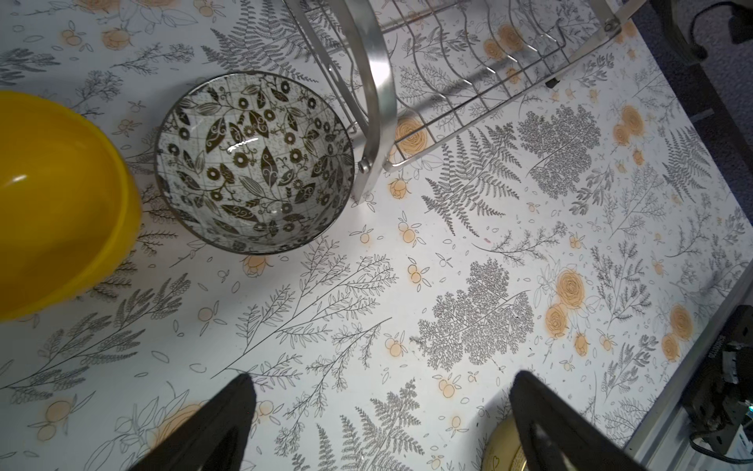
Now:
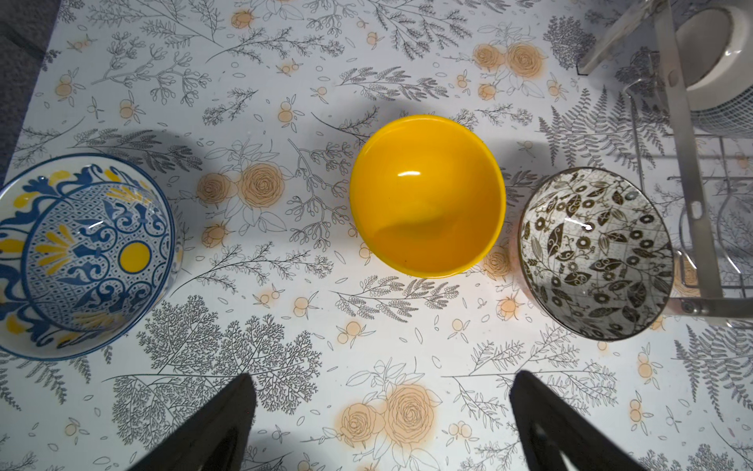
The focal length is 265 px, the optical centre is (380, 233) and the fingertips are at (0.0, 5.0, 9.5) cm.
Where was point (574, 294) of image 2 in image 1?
[306, 210]
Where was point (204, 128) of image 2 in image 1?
out of view
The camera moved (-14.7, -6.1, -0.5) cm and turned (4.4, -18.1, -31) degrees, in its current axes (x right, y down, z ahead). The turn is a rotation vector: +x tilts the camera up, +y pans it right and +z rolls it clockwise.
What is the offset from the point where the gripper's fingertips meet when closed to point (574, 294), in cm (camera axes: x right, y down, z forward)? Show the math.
Same point in image 1: (306, 210)
Lens distortion: small
Without the rotation = (306, 210) rotated by (-4.4, 18.1, 31) degrees = (404, 218)
Shift in x = 404 - 574 = -170 px
Pixels from centre = 404 - 380 = 24 px
Depth = (focal length * move right - pixels from centre * move ahead) / shift = (265 * (-14.7) - 24 * (-0.5)) / (-170) = (-3895.5 - (-12)) / (-170) = -3883.5 / (-170) = 22.8 cm
Right of the camera: about 16.7 cm
Down from the camera: about 4.9 cm
Offset = (right, down, depth) - fingertips = (16.7, 4.9, 22.8) - (0.0, 5.0, 9.5) = (16.7, -0.1, 13.3) cm
Would the fingertips close on that exact spot? no
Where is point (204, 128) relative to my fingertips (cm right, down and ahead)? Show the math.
Same point in image 1: out of view, so can't triangulate
Depth: about 24.2 cm
Right of the camera: about -16.1 cm
Down from the camera: about -9.1 cm
Offset = (right, down, depth) - fingertips = (-16.1, -9.1, 24.2) - (0.0, 5.0, 9.5) = (-16.1, -14.1, 14.7) cm
Would the fingertips close on that exact spot? no
